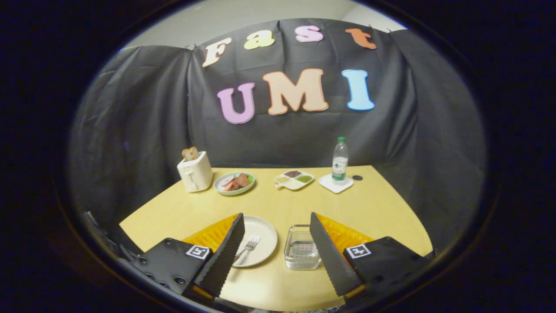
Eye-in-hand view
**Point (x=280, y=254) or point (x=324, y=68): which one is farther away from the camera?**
Point (x=324, y=68) sits farther back.

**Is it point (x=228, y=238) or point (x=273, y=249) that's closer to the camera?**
Point (x=228, y=238) is nearer.

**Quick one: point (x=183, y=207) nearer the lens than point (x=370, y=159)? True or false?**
True

